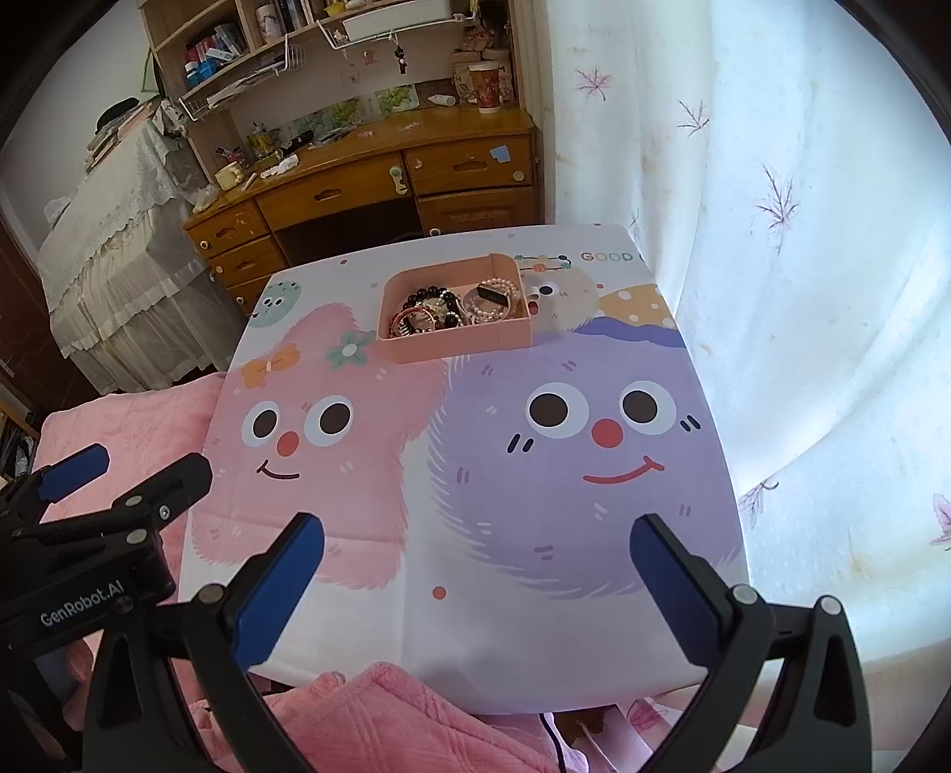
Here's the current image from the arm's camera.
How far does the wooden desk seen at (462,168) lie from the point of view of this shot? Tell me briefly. The camera is 32.2 inches from the wooden desk seen at (462,168).
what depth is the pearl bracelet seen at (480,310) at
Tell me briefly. That's 18.2 inches.
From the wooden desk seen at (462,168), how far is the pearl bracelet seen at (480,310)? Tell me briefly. About 24.5 inches, straight-line.
